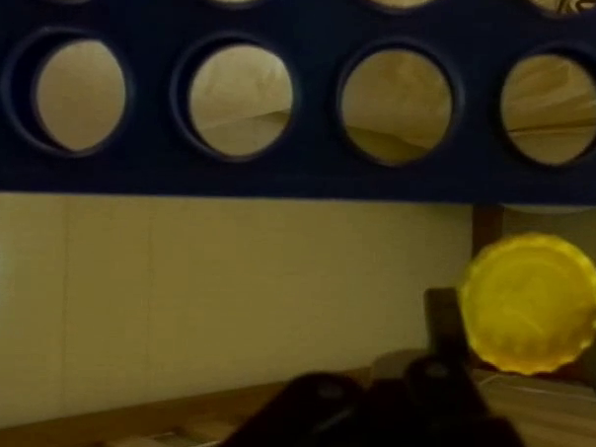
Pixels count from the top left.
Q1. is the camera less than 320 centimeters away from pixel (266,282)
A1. Yep.

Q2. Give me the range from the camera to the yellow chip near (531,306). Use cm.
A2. 15.4

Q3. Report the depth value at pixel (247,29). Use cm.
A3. 15.2

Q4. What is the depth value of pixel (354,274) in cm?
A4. 176.4

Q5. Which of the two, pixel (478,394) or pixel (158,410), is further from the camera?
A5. pixel (158,410)

